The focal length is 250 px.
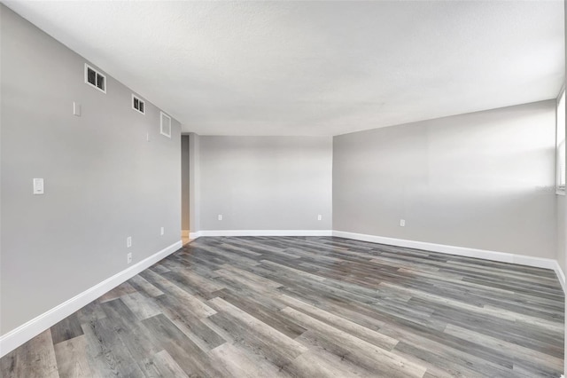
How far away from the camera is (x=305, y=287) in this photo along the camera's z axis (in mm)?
2791

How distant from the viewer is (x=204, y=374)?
1.46m

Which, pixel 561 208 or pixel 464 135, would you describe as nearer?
pixel 561 208

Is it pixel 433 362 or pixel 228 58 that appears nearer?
pixel 433 362

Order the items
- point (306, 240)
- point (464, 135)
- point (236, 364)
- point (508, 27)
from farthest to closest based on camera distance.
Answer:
point (306, 240) → point (464, 135) → point (508, 27) → point (236, 364)

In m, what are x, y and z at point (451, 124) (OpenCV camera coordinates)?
(2.76, -1.06, 4.14)

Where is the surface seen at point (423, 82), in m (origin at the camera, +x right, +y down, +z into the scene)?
(1.57, -1.18, 2.81)

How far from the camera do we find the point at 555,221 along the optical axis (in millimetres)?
3320

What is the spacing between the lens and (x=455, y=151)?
413 cm

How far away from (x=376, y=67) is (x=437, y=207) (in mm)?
2944

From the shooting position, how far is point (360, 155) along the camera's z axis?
209 inches

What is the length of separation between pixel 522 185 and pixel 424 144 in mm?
1450

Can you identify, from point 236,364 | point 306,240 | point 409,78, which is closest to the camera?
point 236,364

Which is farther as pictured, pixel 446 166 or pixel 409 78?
pixel 446 166

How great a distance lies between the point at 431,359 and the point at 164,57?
3092 millimetres

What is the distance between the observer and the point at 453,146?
4.14 m

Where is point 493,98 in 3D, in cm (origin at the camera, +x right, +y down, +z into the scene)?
(277, -118, 331)

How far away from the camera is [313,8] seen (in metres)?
1.66

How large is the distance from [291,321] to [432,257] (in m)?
2.98

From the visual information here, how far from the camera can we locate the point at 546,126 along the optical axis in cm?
341

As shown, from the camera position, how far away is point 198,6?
64.5 inches

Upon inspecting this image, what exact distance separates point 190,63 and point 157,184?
1.91m

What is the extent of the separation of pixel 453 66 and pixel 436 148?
2192 mm
